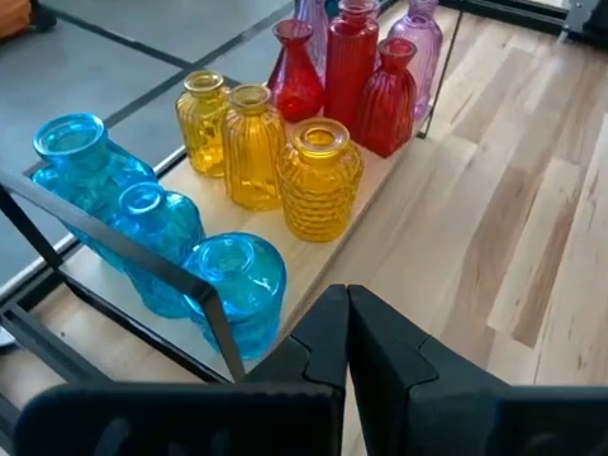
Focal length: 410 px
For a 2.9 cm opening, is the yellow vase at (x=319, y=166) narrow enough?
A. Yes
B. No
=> B.
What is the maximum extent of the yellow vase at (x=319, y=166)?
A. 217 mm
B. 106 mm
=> B.
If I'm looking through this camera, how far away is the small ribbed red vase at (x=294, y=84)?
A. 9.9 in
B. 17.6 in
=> B.
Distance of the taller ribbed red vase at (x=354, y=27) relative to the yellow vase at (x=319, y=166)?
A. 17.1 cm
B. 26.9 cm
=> A.
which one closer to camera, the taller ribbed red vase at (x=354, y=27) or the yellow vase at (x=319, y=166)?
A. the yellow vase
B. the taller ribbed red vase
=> A.
